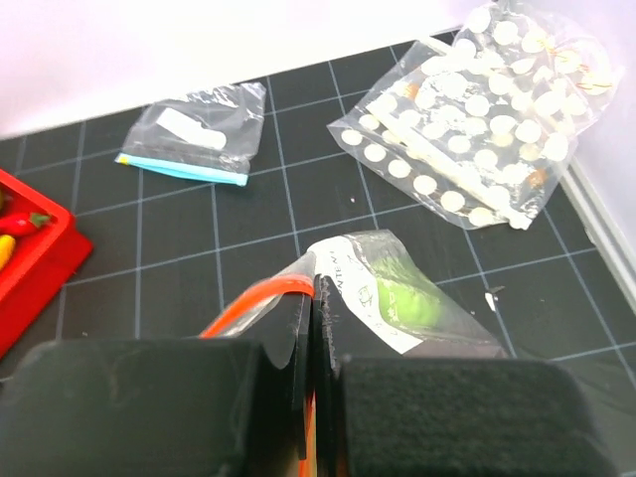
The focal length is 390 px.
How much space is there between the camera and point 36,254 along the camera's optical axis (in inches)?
17.53

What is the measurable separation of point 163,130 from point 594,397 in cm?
63.0

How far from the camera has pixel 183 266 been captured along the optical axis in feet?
1.658

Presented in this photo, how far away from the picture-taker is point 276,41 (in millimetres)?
620

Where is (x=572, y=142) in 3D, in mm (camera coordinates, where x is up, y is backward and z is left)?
(115, -464, -305)

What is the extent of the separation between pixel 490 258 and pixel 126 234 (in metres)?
0.479

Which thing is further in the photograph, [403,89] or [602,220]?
[403,89]

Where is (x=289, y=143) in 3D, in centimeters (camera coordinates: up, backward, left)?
(13.9, -57.3, 4.4)

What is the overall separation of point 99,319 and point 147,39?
410mm

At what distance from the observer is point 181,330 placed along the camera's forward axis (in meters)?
0.469

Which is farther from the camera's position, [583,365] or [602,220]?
[602,220]

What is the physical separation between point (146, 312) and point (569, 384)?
51.6 centimetres

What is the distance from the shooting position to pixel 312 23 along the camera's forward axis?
60.5 cm

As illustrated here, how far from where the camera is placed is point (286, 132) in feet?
1.912

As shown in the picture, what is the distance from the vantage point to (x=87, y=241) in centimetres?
51.6

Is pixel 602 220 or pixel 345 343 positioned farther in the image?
pixel 602 220

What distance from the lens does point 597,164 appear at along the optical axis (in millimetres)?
491

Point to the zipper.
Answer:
[249, 299]
